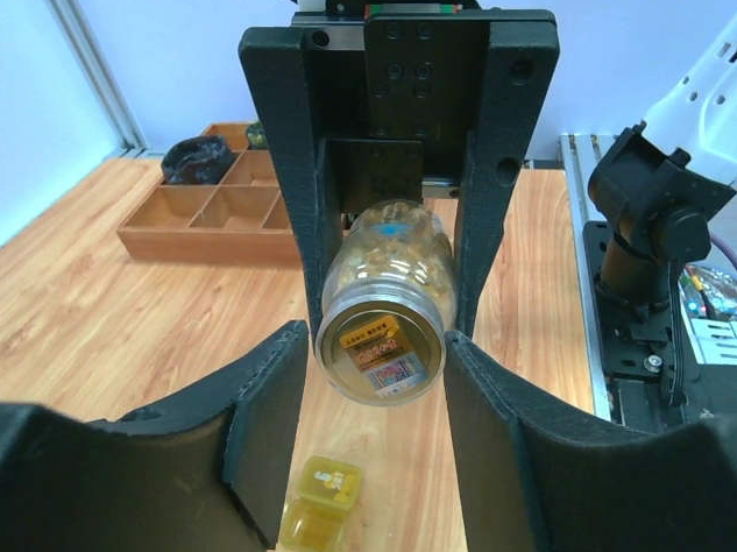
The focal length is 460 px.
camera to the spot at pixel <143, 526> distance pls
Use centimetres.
5 centimetres
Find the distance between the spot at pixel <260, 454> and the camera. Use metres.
0.09 metres
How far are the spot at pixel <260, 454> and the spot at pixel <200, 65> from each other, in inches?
29 inches
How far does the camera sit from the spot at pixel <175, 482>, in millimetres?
56 millimetres
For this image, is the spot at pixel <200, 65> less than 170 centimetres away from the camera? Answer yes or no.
Yes
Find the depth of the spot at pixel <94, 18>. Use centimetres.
69 centimetres
